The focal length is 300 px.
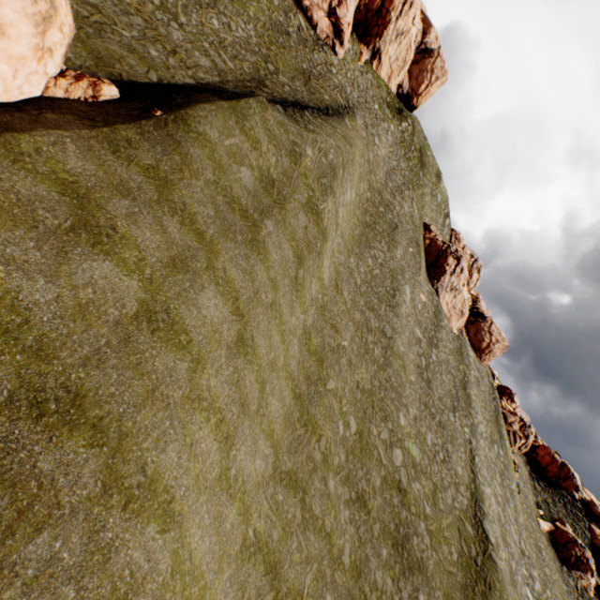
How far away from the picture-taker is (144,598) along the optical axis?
7219 millimetres

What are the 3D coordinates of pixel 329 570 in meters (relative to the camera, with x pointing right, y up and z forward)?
(1.50, -13.77, 15.27)

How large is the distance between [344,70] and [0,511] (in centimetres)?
5083

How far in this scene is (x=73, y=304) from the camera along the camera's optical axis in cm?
812

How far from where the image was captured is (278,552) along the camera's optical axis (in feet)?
43.6

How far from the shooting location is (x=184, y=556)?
851cm

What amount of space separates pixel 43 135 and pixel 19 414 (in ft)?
27.3

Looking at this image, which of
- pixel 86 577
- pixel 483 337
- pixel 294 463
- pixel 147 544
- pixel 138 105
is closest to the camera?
pixel 86 577

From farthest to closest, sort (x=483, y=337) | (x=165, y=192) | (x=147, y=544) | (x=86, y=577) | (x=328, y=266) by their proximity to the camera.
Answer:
(x=483, y=337), (x=328, y=266), (x=165, y=192), (x=147, y=544), (x=86, y=577)

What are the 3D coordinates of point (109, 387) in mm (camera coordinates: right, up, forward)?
(-5187, -2383, 8156)

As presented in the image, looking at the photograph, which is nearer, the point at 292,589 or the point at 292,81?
the point at 292,589

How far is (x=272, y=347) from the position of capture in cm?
1500

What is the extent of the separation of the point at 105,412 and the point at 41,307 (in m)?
3.16

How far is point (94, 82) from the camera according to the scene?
41.3 feet

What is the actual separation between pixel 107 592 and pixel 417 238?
45559 mm

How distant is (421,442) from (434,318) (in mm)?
19042

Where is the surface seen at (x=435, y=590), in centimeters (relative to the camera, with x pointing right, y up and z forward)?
(899, -1925, 1991)

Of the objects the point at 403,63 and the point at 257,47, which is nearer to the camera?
the point at 257,47

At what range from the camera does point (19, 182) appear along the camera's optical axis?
8.21 m

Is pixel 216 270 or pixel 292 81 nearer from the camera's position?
pixel 216 270

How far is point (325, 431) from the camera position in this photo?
1842cm

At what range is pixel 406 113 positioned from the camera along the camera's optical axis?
52.1m

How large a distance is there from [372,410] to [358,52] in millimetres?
49992
